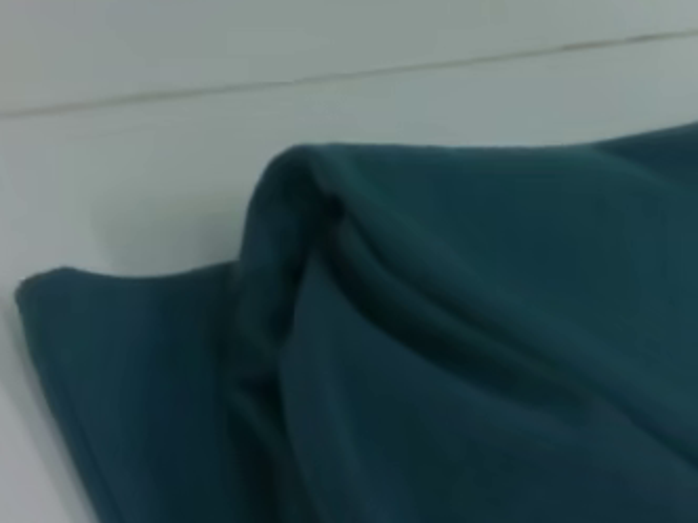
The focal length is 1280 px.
Along the camera's viewing axis, the surface at (362, 503) is 9 inches out.
The surface at (129, 24) appears at a camera distance of 15 inches.
The surface at (509, 112) has a depth from the camera of 15 inches.
